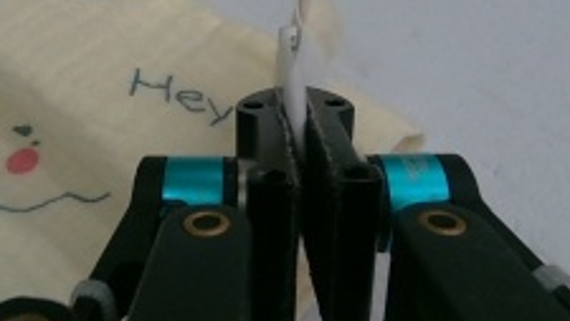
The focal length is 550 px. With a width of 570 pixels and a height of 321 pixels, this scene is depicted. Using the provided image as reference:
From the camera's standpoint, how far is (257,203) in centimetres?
7.7

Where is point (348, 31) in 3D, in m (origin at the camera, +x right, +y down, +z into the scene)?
(0.019, -0.040, 0.168)

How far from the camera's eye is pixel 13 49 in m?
0.114

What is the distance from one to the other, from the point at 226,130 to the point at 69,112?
0.106 ft

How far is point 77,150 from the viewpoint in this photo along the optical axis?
0.130m

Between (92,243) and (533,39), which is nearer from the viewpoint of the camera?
(92,243)

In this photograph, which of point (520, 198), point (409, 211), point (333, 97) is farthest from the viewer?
point (520, 198)

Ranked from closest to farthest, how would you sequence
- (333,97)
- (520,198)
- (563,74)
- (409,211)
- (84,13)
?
1. (409,211)
2. (333,97)
3. (84,13)
4. (520,198)
5. (563,74)

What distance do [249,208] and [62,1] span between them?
0.080 metres

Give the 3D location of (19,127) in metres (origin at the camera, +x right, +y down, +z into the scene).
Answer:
(-0.073, -0.009, 0.145)

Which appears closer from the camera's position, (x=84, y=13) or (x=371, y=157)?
(x=371, y=157)

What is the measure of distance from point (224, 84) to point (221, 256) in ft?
0.207

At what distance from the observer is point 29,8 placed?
12.1 cm

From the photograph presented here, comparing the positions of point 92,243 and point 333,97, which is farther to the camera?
point 92,243

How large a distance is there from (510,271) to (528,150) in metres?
0.097

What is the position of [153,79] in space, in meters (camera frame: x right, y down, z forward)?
(-0.028, -0.017, 0.114)

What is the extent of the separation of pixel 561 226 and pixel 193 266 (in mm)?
110

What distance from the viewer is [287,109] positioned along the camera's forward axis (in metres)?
0.098

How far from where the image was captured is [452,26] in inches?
6.72

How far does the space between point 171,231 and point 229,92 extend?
57mm

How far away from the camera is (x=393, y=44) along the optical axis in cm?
16.6

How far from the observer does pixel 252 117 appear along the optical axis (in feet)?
0.300

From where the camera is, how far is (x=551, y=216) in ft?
0.464
